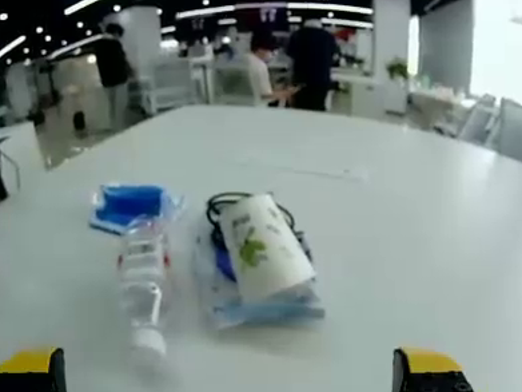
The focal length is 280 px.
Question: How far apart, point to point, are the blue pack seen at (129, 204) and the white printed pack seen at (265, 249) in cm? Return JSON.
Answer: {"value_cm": 25.2}

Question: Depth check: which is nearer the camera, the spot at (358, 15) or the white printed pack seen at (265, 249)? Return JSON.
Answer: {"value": "white printed pack seen at (265, 249)"}

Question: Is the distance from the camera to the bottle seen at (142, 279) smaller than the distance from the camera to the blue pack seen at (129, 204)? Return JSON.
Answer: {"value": true}

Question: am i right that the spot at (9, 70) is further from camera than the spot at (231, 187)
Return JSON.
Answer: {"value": true}

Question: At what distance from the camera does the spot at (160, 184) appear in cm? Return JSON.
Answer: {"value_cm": 49.1}

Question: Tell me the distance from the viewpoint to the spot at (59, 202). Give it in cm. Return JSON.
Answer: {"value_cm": 43.8}

